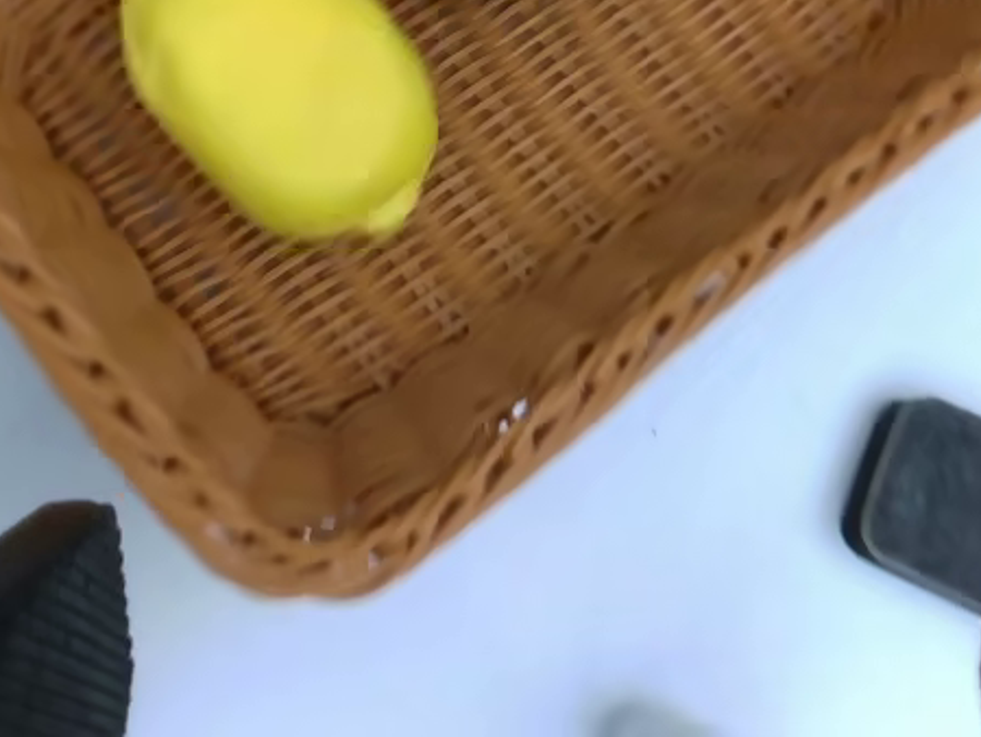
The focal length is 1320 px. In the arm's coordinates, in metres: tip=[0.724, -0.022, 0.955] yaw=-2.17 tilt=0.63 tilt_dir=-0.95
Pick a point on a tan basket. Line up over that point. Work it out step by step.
Tan basket: pixel (528, 413)
Spot straight below the gripper: (338, 499)
Gap right in the image ≈ 0.041 m
Gap up in the image ≈ 0.018 m
Image right, in the arm's axes = (cos(yaw), sin(yaw)) = (cos(-2.17), sin(-2.17)) = (-0.564, -0.826)
Image up, in the arm's axes = (-sin(yaw), cos(yaw)) = (0.826, -0.564)
Move = gap right * image right + gap up * image up = 0.041 * (-0.564, -0.826) + 0.018 * (0.826, -0.564) = (-0.008, -0.044) m
Target = tip + move = (0.724, -0.022) + (-0.008, -0.044) = (0.716, -0.066) m
Distance to move = sqrt((-0.008)^2 + (-0.044)^2) = 0.045 m
Already lined up (within 0.02 m)? 0.045 >= 0.02, so no
